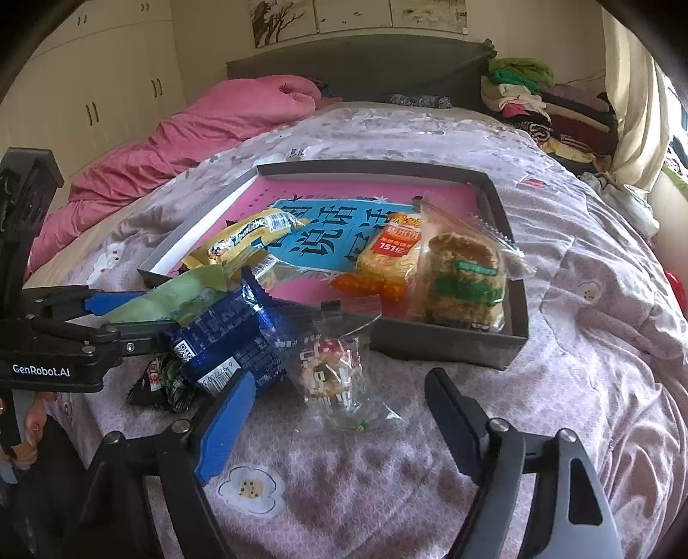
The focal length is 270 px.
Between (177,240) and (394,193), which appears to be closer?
(177,240)

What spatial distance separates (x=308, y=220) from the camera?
0.241 meters

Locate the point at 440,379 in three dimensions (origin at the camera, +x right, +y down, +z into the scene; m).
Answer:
(0.039, 0.031, 0.097)

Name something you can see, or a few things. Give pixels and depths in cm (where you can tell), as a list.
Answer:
- pink duvet (194, 129): 55.0 cm
- flowered purple bedspread (581, 344)
- clear packet (331, 374)
- blue packet (232, 340): 12.5 cm

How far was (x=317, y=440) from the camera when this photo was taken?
121 mm

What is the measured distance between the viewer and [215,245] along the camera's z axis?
0.184 meters

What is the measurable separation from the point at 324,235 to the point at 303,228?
0.029 m

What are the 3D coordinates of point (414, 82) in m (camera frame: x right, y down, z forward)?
(0.514, -1.521, 1.320)

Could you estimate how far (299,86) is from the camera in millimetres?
965

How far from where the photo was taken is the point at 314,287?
186 mm

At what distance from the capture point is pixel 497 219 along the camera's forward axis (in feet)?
0.625

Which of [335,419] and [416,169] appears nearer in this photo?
[335,419]

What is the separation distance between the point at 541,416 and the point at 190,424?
162 mm

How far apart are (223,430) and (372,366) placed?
0.088 meters

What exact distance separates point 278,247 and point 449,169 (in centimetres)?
20.6

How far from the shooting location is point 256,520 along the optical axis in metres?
0.087

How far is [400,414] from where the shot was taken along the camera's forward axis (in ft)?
0.411

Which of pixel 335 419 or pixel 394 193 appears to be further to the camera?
pixel 394 193
